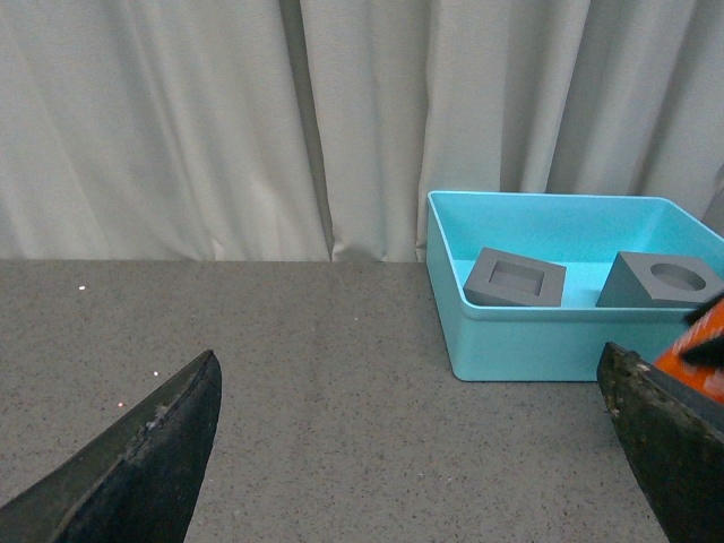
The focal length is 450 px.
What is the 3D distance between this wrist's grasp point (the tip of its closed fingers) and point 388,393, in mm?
346

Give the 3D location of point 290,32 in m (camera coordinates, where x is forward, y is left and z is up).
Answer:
(0.478, 0.076, 0.262)

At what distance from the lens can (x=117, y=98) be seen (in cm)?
49.8

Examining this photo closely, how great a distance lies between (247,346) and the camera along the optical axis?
0.485 meters

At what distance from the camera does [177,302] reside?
0.546 metres

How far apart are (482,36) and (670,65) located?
0.810ft

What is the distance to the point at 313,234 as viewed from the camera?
599 millimetres

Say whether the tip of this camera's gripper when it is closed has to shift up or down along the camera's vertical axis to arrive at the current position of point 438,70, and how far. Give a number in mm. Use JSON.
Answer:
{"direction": "up", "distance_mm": 240}

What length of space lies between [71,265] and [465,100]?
54.9 cm

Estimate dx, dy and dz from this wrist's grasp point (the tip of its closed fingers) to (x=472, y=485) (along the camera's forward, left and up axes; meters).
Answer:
(0.256, -0.078, -0.147)

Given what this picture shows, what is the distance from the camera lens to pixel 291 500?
0.344 m

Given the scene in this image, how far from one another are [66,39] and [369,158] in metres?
0.338

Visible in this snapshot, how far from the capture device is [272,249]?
62.2 centimetres

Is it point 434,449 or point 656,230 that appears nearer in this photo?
point 434,449

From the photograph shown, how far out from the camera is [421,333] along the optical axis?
510mm

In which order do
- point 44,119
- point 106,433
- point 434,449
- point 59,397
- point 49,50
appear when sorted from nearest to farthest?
point 106,433
point 434,449
point 59,397
point 49,50
point 44,119

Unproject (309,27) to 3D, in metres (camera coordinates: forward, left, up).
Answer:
(0.448, 0.052, 0.250)

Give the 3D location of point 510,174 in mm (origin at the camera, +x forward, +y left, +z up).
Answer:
(585, -194, 134)

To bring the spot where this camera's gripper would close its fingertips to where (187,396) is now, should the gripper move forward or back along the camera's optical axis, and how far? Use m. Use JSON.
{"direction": "back", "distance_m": 0.020}

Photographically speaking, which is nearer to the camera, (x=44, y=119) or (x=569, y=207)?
(x=44, y=119)

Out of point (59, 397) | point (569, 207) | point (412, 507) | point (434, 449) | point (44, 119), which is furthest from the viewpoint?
point (569, 207)

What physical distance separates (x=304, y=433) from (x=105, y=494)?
350 mm

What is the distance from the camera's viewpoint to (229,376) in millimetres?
448

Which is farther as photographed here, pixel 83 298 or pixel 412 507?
pixel 83 298

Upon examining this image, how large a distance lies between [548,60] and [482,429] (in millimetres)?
398

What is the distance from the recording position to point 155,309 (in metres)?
0.532

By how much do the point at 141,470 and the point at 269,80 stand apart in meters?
0.485
